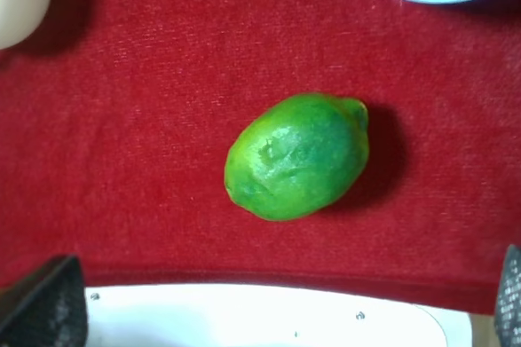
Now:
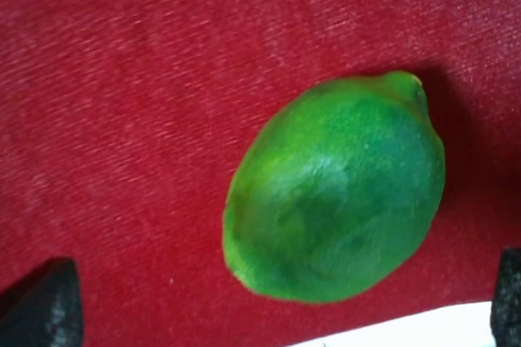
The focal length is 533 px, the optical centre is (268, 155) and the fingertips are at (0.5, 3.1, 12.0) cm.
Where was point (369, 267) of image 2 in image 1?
[296, 197]
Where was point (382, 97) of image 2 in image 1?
[332, 105]
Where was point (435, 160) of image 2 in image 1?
[351, 148]
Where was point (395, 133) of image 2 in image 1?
[330, 124]
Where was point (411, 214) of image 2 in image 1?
[327, 172]
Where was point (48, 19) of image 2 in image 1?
[174, 16]
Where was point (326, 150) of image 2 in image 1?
[290, 122]
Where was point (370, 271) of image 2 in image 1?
[297, 200]
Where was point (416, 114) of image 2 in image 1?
[349, 121]
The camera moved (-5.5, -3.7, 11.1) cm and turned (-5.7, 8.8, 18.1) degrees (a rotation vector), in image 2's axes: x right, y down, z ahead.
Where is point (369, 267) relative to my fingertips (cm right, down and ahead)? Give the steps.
Match in image 1: (296, 197)
Lens distortion: small
Without the rotation = (296, 197) rotated by (5.7, -8.8, -18.1) degrees = (219, 147)
Shift in x = 219 - 369 = -150 px
Pixels from centre = 219 - 268 = -49 px
Depth = (focal length * move right - pixels from centre * move ahead) / shift = (533 * (-5.5) - (-49) * 11.1) / (-150) = (-2931.5 - (-543.9)) / (-150) = -2387.6 / (-150) = 15.9 cm
Right of the camera = (x - centre x) * depth / focal length = (369 - 268) * 15.9 / 533 = 3.0 cm
Down from the camera = (y - centre y) * depth / focal length = (267 - 155) * 15.9 / 533 = 3.3 cm
From the fingertips = (right, down, depth) - fingertips = (3.0, 3.3, 15.9) - (0.5, 3.1, 12.0) = (2.5, 0.2, 3.9) cm
Is that point where the fingertips would close? no
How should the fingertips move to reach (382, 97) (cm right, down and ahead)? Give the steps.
Match in image 1: (332, 105)
Lens distortion: small
Without the rotation = (332, 105) rotated by (5.7, -8.8, -18.1) degrees = (224, 47)
Shift in x = 224 - 382 = -158 px
Pixels from centre = 224 - 268 = -44 px
Depth = (focal length * move right - pixels from centre * move ahead) / shift = (533 * (-5.5) - (-44) * 11.1) / (-158) = (-2931.5 - (-488.4)) / (-158) = -2443.1 / (-158) = 15.5 cm
Right of the camera = (x - centre x) * depth / focal length = (382 - 268) * 15.5 / 533 = 3.3 cm
Down from the camera = (y - centre y) * depth / focal length = (97 - 155) * 15.5 / 533 = -1.7 cm
From the fingertips = (right, down, depth) - fingertips = (3.3, -1.7, 15.5) - (0.5, 3.1, 12.0) = (2.8, -4.8, 3.5) cm
Is that point where the fingertips would close? no
